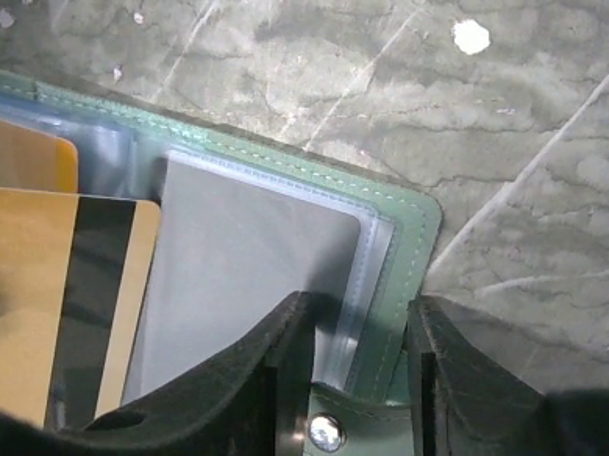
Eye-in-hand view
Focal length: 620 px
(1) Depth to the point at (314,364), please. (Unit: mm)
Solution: 145 millimetres
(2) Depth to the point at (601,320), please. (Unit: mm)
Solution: 135 millimetres
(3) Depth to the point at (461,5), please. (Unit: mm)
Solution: 122 millimetres
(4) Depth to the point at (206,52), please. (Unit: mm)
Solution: 144 millimetres
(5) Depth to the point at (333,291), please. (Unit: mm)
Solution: 151 millimetres
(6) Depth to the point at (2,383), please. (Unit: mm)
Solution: 160 millimetres
